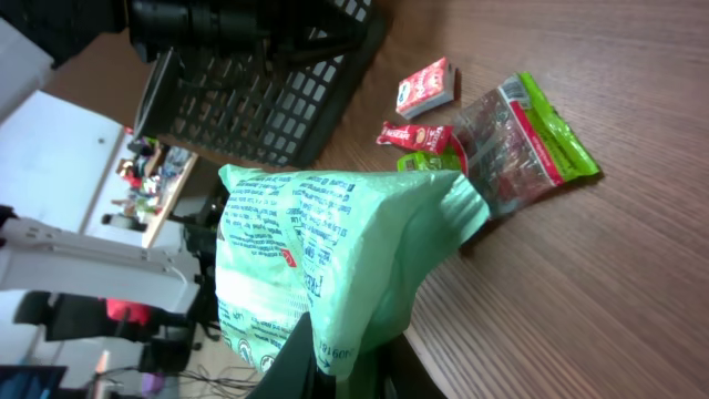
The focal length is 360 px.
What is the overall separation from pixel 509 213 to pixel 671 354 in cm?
15.0

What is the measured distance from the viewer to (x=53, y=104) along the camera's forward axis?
2094 millimetres

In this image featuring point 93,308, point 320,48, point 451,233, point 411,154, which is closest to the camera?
point 451,233

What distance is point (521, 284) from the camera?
0.307 m

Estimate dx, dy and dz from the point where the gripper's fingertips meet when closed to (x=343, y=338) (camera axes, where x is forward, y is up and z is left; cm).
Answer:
(-2.7, 0.8, 0.1)

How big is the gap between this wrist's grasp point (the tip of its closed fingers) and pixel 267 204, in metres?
0.043

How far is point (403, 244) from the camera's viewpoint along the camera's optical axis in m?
0.080

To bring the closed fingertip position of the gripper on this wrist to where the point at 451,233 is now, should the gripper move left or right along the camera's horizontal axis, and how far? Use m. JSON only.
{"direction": "right", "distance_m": 0.024}

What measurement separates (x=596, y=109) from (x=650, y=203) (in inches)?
3.70

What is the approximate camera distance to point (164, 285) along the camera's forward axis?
420 millimetres

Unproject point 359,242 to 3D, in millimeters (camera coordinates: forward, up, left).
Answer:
(71, -9, -2)

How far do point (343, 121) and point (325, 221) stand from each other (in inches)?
22.04

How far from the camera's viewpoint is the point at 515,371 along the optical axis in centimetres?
28.9

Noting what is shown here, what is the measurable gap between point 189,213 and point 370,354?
2.645 metres

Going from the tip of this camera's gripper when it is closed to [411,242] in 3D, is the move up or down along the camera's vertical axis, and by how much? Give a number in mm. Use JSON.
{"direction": "up", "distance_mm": 25}

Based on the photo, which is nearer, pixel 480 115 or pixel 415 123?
pixel 480 115

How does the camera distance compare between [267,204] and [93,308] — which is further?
[93,308]

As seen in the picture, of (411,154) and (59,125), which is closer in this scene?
(411,154)

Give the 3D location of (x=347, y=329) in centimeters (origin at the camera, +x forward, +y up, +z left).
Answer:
(6.9, -2.5, 0.1)

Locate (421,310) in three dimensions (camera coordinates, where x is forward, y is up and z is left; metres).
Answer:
(0.379, -0.119, -0.075)

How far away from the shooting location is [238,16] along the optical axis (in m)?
0.310

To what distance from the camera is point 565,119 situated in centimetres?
32.2

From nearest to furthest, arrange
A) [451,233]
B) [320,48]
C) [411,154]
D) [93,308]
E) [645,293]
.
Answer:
[451,233] → [645,293] → [320,48] → [411,154] → [93,308]

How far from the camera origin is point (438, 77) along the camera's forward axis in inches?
16.77

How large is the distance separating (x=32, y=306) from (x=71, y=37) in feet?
9.295

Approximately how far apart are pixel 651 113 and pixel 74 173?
2.785m

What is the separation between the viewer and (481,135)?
1.197 ft
